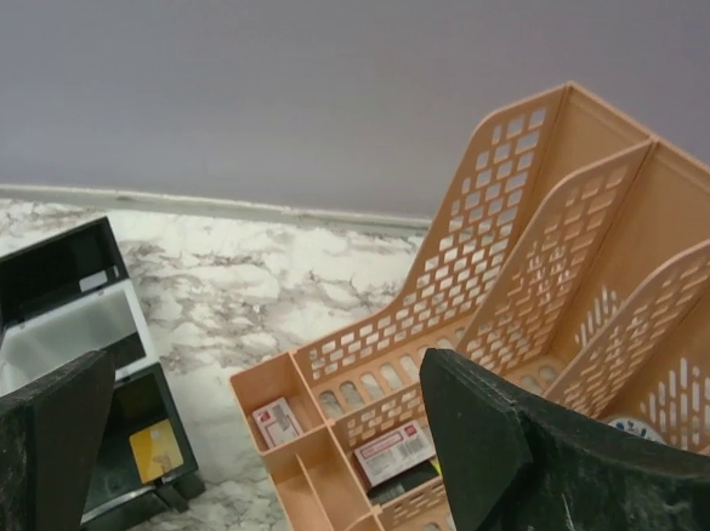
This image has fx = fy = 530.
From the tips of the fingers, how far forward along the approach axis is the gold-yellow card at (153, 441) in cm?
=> 15.0
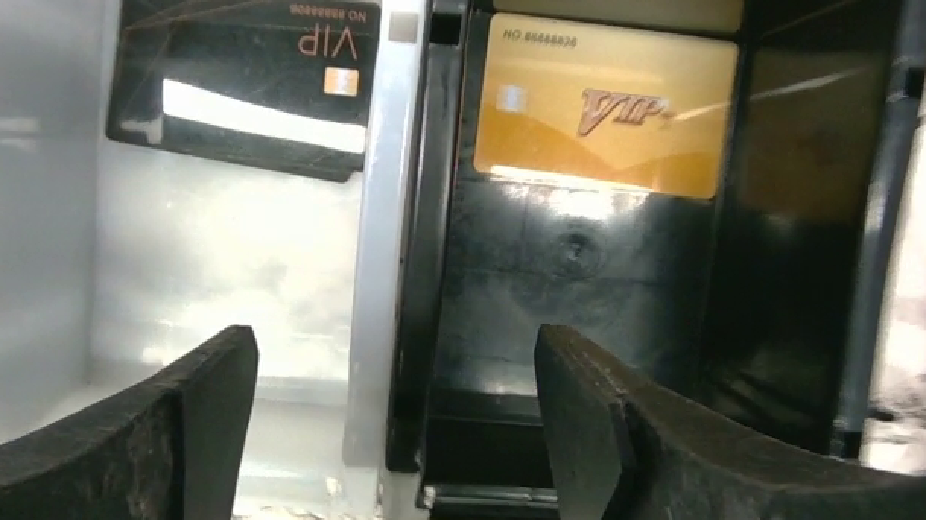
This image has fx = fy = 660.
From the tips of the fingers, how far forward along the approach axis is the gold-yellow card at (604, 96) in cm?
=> 10.9
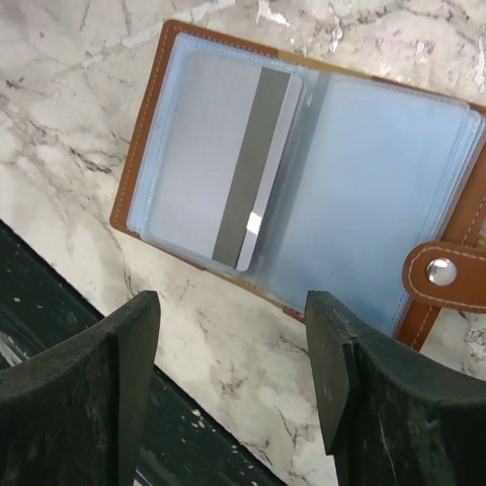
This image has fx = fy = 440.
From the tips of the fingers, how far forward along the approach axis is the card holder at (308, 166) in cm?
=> 5.7
